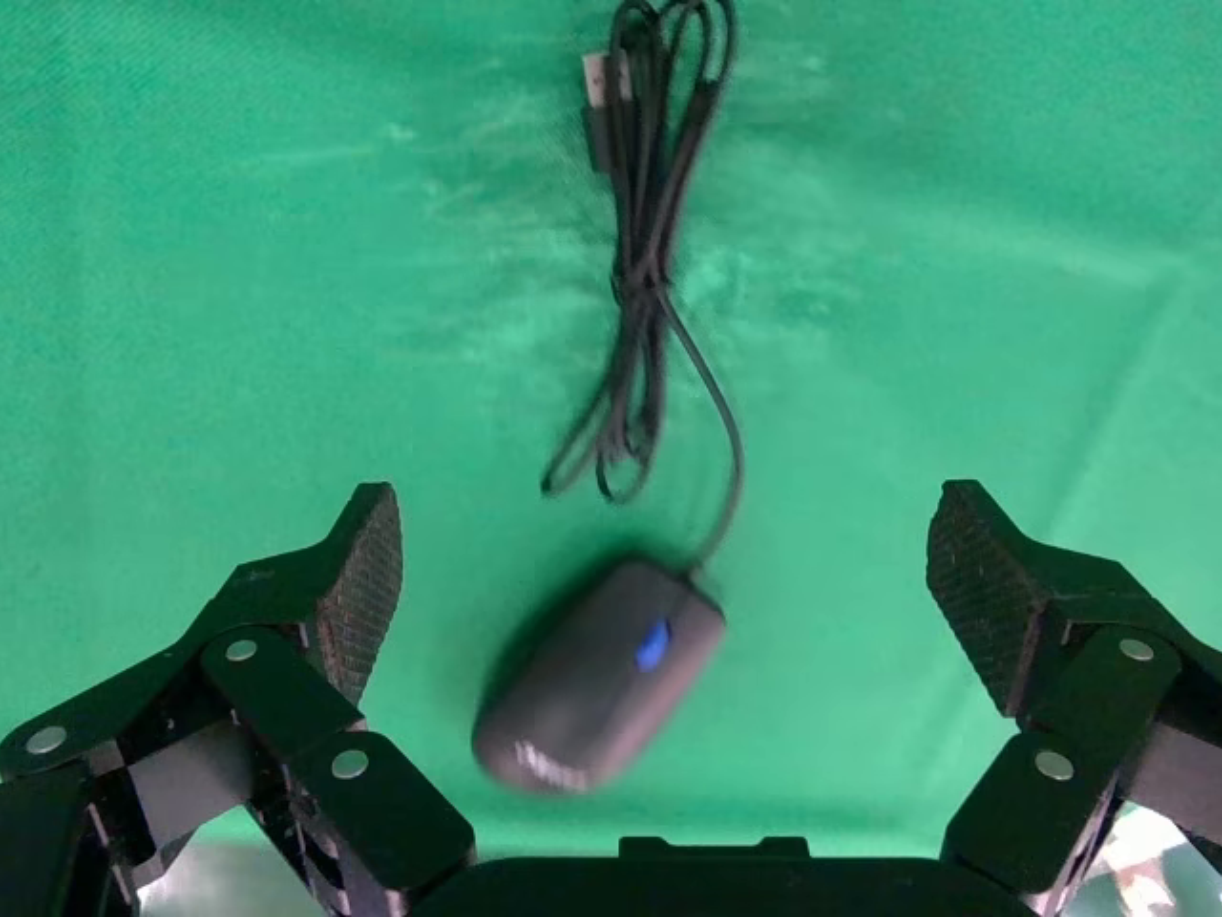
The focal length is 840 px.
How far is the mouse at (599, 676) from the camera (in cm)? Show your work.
Real span ≈ 9.3 cm
Endpoints: (510, 786), (680, 577)
Span in the image = √((680 - 510)² + (786 - 577)²) = 269 px
Distance = focal length · real span / span in the image = 840 · 9.3 / 269 = 29.0 cm
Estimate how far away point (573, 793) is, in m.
0.283
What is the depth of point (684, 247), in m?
0.234
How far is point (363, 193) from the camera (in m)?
0.217
